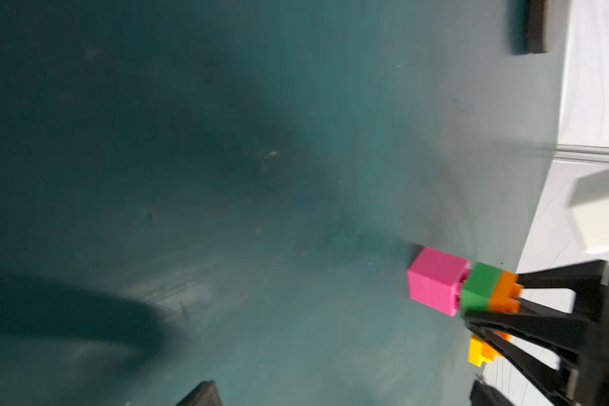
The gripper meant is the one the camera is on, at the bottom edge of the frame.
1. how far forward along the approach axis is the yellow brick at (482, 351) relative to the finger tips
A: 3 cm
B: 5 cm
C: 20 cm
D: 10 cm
D
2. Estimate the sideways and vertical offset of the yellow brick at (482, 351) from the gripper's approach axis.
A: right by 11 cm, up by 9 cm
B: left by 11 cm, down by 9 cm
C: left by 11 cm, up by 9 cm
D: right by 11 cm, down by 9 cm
D
